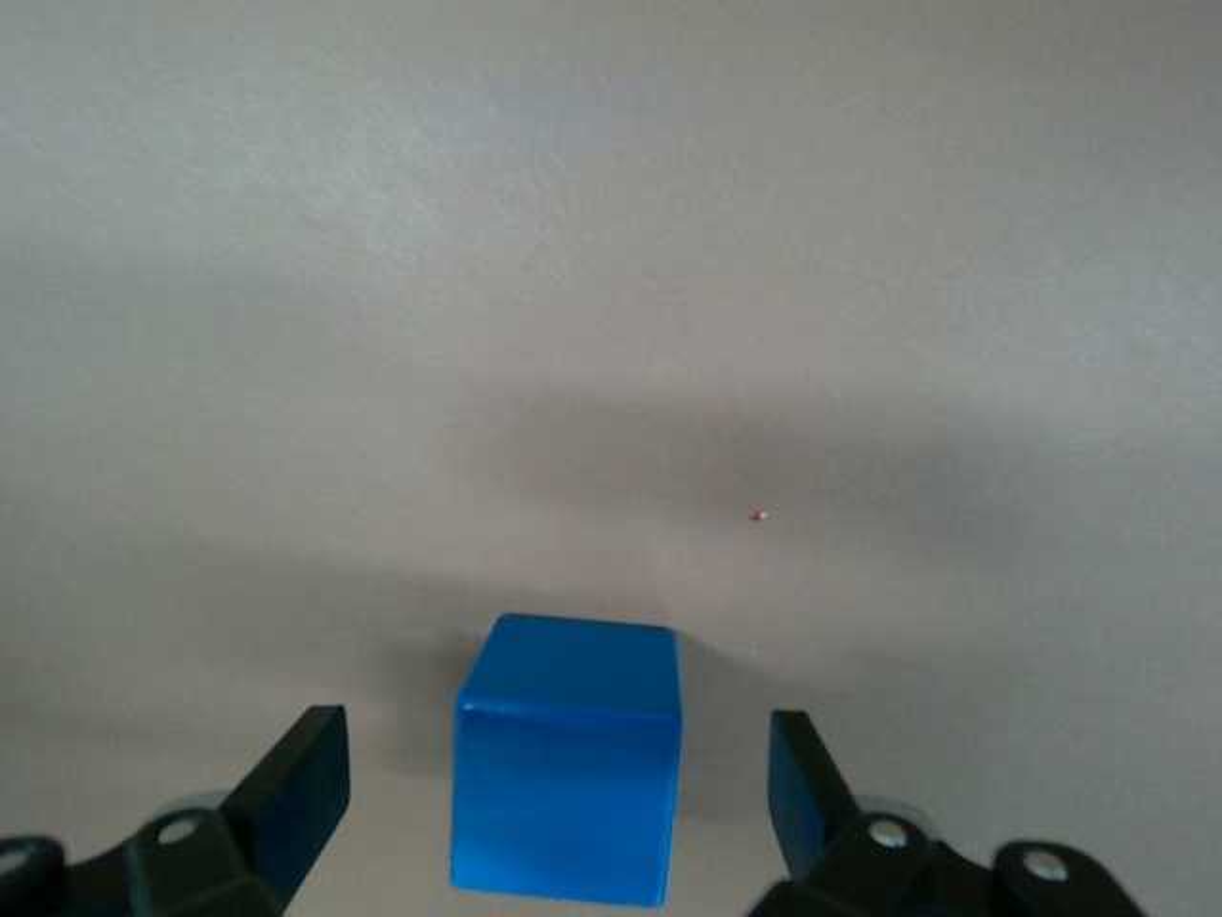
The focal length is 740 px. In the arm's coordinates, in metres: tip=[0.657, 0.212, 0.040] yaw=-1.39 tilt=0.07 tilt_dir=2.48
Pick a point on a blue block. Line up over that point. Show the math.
Blue block: at (568, 774)
Going straight down, the gripper lands at: (567, 730)
Error right in the picture ≈ 0.001 m
Error up in the picture ≈ -0.007 m
Picture right, in the arm's axes = (cos(yaw), sin(yaw)) = (cos(-1.39), sin(-1.39)) = (0.180, -0.984)
Picture up, in the arm's axes = (-sin(yaw), cos(yaw)) = (0.984, 0.180)
Move = error right × picture right + error up × picture up = 0.001 × (0.180, -0.984) + (-0.007) × (0.984, 0.180) = (-0.007, -0.002) m
New position = tip + move = (0.657, 0.212) + (-0.007, -0.002) = (0.650, 0.210) m
Length of the move = √((-0.007)² + (-0.002)²) = 0.007 m
Already lined up (within 0.02 m)? 0.007 < 0.02, so yes
